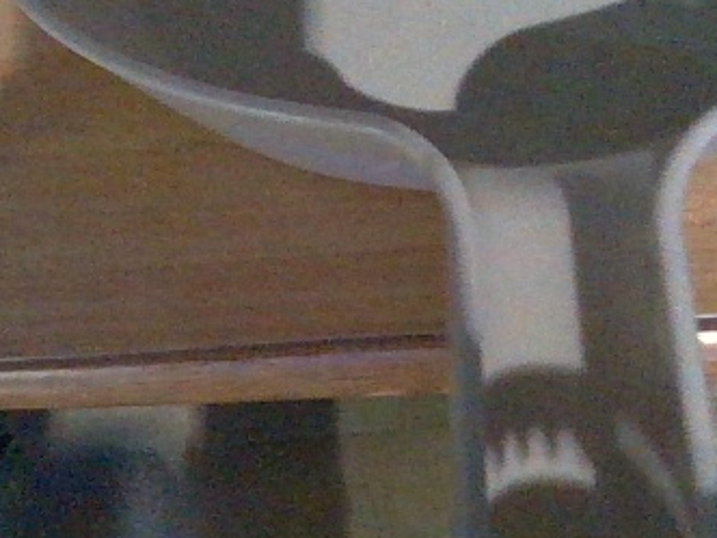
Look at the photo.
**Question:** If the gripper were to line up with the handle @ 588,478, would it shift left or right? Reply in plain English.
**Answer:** The handle @ 588,478 lies to the gripper's right.

